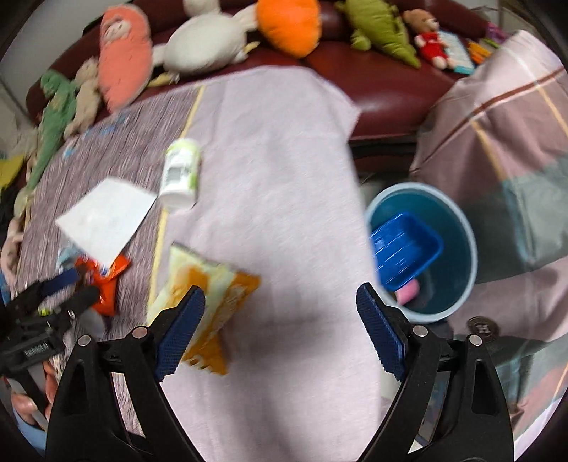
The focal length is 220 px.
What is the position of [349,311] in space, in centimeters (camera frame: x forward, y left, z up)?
(20.9, -7.2, -8.7)

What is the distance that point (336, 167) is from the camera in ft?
0.916

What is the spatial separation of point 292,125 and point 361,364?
13.27 inches

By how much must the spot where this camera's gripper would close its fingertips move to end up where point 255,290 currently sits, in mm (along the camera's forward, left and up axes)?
(96, 28, -30)

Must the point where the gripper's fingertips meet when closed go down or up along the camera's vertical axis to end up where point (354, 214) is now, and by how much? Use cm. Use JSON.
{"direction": "up", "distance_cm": 5.4}

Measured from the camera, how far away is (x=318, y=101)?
0.342 m

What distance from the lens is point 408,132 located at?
491 mm

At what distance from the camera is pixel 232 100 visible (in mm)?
360

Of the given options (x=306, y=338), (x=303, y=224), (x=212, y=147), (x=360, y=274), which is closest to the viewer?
(x=306, y=338)

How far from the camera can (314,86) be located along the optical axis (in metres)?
0.364

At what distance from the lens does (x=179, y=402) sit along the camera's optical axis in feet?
0.573

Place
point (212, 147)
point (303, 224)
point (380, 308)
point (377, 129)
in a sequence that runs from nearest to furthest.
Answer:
point (380, 308), point (303, 224), point (212, 147), point (377, 129)

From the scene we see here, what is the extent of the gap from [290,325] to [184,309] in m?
0.149

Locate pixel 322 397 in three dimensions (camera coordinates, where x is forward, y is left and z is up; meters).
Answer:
(0.175, -0.043, -0.176)

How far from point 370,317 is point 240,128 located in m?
0.329

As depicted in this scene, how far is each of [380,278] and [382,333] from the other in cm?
35.9

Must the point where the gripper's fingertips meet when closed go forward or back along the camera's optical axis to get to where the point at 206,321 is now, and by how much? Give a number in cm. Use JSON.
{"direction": "forward", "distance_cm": 4.8}

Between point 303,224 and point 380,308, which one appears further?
point 303,224

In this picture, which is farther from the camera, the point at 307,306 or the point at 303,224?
the point at 303,224

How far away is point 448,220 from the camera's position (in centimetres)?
32.2

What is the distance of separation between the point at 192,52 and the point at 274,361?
2.258 ft

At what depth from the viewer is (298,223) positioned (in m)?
0.252

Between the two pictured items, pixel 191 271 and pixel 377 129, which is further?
pixel 377 129

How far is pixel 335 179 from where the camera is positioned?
27.2 cm

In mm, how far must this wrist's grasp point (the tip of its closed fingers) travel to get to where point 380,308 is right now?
62

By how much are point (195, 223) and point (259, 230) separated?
0.278ft

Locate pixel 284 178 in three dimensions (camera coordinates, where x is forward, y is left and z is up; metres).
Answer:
(0.277, -0.004, 0.066)
